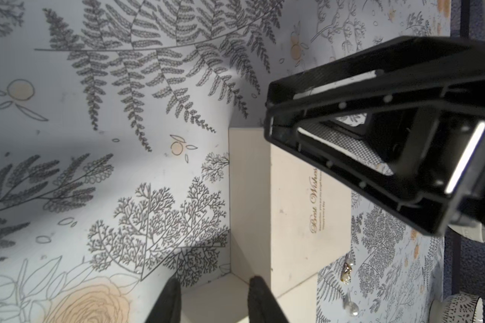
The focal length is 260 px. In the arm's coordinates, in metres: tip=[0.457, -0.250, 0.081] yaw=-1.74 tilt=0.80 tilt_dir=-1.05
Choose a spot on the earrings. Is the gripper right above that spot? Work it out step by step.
Earrings: pixel (351, 307)
Going straight down, the gripper lands at: (147, 244)
Gap right in the image: about 0.227 m
Gap up in the image: about -0.113 m
Image right, in the arm's axes = (cos(yaw), sin(yaw)) = (cos(-1.74), sin(-1.74)) = (-0.168, -0.986)
Image up, in the arm's axes = (-sin(yaw), cos(yaw)) = (0.986, -0.168)
Move = gap right * image right + gap up * image up = 0.227 * (-0.168, -0.986) + (-0.113) * (0.986, -0.168) = (-0.150, -0.205) m
Goal = tip + move = (0.457, -0.250) + (-0.150, -0.205) = (0.307, -0.455) m
Distance to move = sqrt((-0.150)^2 + (-0.205)^2) = 0.254 m
Lined up (within 0.02 m)? 0.254 >= 0.02, so no
